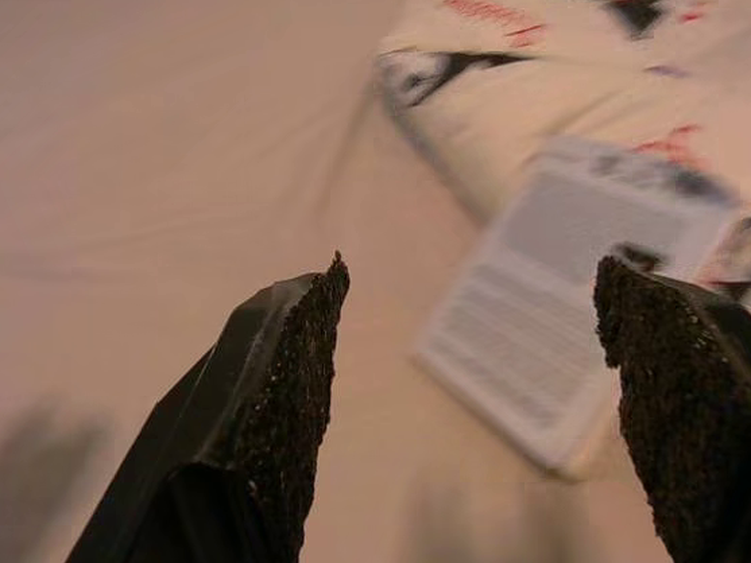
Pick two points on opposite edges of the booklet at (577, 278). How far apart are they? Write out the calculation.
Physical size ≈ 19.4 cm
Edges: (492, 422), (651, 155)
Size in the image = √((651 - 492)² + (422 - 155)²) = 311 px
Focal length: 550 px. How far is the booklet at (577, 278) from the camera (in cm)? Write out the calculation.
Depth = focal length · physical size / size in the image = 550 · 19.4 / 311 = 34.3 cm
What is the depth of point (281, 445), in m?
0.070
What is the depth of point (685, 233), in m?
0.314
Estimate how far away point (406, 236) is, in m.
0.463
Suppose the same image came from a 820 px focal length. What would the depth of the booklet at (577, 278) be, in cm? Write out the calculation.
Depth = focal length · physical size / size in the image = 820 · 19.4 / 311 = 51.2 cm
